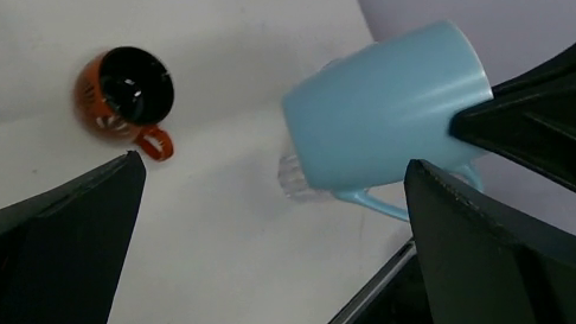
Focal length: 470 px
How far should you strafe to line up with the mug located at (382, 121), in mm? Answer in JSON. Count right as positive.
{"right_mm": 53}
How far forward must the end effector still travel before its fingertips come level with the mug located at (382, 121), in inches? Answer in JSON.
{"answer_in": 2.8}
